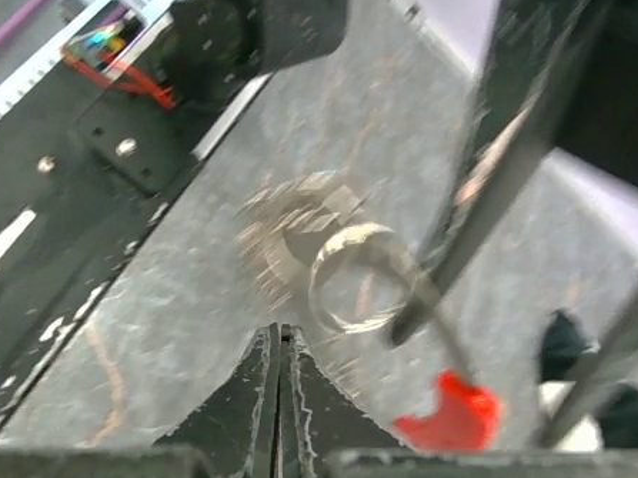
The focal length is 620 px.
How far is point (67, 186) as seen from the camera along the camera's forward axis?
0.385 metres

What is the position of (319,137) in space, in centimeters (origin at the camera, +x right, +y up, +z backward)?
(-0.1, 8.3, -51.2)

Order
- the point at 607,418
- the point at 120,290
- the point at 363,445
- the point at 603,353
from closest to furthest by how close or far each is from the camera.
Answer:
the point at 363,445 < the point at 603,353 < the point at 120,290 < the point at 607,418

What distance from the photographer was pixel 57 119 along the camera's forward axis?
1.286ft

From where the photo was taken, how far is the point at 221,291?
0.428 metres

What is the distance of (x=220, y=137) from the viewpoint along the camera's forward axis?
461mm

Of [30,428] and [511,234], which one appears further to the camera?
[511,234]

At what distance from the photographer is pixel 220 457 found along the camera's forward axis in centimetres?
7.3

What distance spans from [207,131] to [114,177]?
0.080 metres

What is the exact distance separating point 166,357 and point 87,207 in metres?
0.109

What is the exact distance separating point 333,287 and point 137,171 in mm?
171

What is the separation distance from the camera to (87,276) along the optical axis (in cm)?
37.9

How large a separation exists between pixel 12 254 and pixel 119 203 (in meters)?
0.076

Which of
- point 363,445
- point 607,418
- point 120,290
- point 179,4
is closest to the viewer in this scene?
point 363,445

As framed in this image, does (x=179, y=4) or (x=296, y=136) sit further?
(x=296, y=136)

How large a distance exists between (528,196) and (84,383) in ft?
1.540

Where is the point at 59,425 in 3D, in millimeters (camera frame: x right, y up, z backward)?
(-152, -109, -348)

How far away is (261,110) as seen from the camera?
488 mm

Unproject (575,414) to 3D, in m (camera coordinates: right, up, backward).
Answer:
(0.056, -0.038, -0.135)

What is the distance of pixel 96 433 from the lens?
358 millimetres

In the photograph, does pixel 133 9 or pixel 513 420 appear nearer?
pixel 133 9

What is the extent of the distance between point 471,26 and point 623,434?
426 mm

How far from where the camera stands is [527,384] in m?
0.567
